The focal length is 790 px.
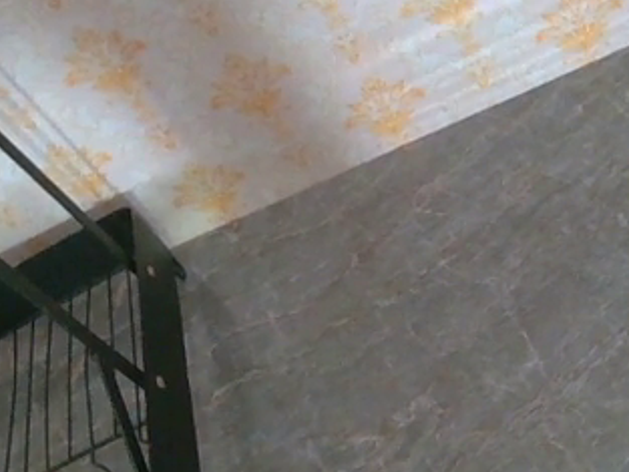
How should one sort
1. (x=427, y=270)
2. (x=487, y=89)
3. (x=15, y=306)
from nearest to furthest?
(x=427, y=270)
(x=487, y=89)
(x=15, y=306)

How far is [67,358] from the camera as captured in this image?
0.589m

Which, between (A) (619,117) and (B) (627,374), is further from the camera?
(A) (619,117)

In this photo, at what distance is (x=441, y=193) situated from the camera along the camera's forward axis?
527 mm

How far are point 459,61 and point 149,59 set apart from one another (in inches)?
8.06

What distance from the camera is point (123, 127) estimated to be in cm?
55.0

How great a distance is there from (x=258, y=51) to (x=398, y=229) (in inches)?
5.86

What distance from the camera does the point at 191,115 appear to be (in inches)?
21.48

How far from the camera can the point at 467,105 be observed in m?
0.557

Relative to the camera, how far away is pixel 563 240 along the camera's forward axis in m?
0.458

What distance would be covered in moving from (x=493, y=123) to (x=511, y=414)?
223 millimetres

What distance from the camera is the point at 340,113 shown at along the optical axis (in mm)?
555

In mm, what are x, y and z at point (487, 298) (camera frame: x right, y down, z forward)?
(102, 37, 458)

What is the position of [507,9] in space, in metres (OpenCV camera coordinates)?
(0.125, -0.147, 0.508)

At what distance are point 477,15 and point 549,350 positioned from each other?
22.5 centimetres

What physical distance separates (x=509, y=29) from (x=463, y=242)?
5.77 inches

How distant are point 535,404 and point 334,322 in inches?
5.72

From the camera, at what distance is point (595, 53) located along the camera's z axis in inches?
21.06

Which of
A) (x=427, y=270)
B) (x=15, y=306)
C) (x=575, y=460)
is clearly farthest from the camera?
(x=15, y=306)

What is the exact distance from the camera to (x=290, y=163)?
1.907 ft

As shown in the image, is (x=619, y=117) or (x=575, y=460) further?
(x=619, y=117)

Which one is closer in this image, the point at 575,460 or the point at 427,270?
the point at 575,460

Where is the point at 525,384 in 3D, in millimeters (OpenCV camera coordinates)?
(112, 79, 412)
